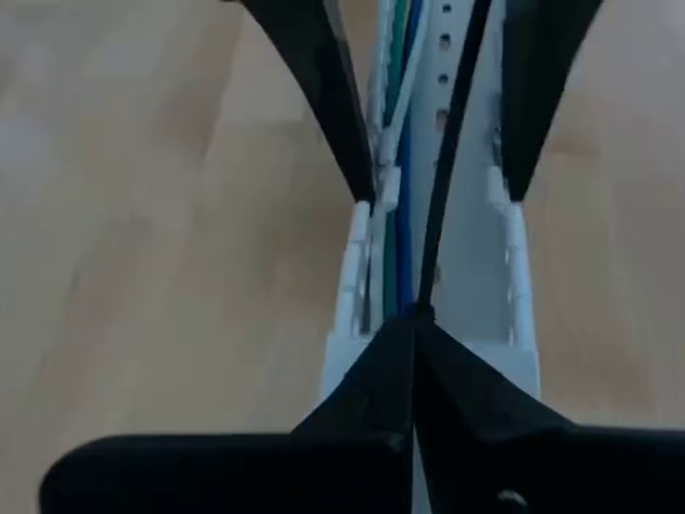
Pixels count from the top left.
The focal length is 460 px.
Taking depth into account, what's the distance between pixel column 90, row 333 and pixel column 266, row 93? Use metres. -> 0.115
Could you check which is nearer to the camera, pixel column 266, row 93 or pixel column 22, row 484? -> pixel column 22, row 484
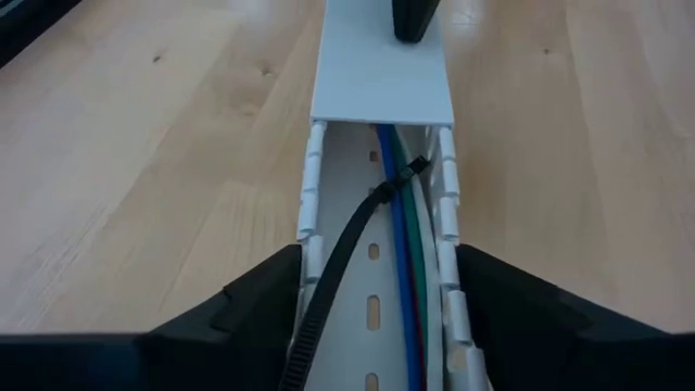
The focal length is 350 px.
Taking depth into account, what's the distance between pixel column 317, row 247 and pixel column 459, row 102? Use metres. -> 0.133
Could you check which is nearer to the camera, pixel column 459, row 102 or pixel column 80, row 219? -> pixel column 80, row 219
